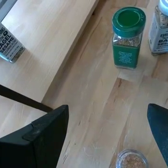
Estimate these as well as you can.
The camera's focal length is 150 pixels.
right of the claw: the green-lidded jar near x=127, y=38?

Yes

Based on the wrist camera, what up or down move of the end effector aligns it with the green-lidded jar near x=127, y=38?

I'd say 1.8 inches up.

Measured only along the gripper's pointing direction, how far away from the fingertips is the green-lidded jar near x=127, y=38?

About 4.5 inches.

